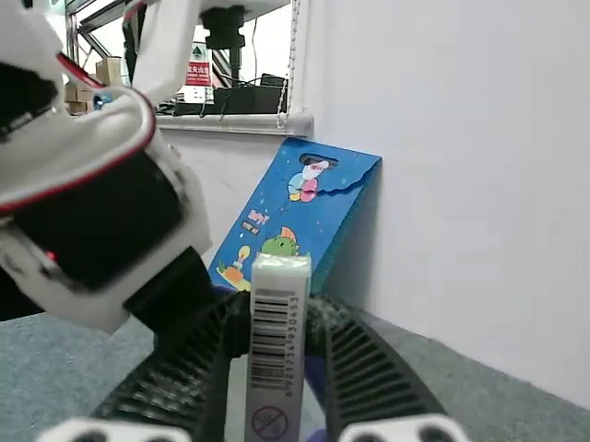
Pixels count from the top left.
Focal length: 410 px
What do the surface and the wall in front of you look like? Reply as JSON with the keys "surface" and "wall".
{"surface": "grey, carpet-like", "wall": "plain white"}
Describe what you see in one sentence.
My black gripper fingers are around a slim white box with a barcode, with a blue cartoon-printed bag or folder leaning on a white wall and part of a white and black robot arm at the left.
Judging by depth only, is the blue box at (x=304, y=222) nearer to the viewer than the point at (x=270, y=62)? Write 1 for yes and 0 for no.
1
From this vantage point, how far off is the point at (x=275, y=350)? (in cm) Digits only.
11.7
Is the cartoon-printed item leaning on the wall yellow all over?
No, it's mainly blue.
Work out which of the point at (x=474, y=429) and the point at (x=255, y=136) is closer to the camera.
point at (x=474, y=429)
